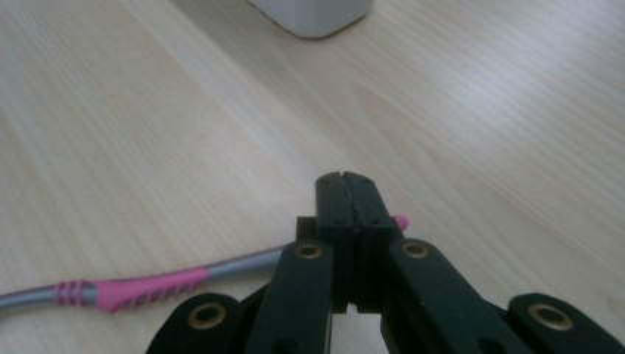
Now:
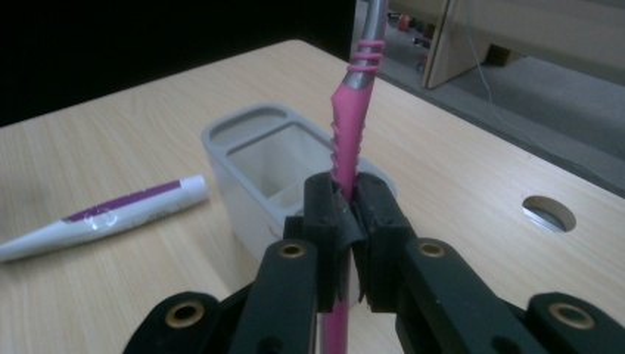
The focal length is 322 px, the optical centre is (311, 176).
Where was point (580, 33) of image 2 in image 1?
out of view
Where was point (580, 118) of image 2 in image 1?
out of view
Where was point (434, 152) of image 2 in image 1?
out of view
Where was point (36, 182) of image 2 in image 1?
out of view
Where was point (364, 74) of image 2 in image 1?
moved
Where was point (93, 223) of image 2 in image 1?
out of view
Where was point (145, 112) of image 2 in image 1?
out of view
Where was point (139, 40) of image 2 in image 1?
out of view
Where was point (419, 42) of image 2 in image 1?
out of view
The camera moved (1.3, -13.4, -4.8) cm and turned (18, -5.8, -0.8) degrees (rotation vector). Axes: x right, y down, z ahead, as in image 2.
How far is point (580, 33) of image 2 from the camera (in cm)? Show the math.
In image 1: out of view, so can't triangulate
Estimated depth ~ 120.7 cm
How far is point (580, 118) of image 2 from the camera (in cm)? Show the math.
In image 1: out of view, so can't triangulate
Estimated depth ~ 160.6 cm
